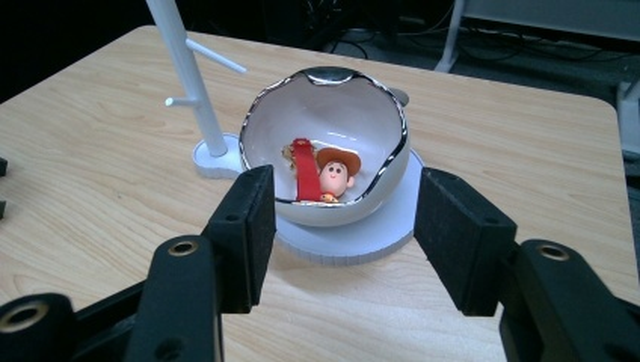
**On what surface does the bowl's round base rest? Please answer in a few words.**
A light wooden table

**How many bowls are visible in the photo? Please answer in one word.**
One

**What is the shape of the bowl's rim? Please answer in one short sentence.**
The rim is roughly round with a wavy, uneven edge.

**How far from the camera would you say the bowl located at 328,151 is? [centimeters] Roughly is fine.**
29 centimeters

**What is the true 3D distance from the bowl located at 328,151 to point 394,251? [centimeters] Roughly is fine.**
10 centimeters

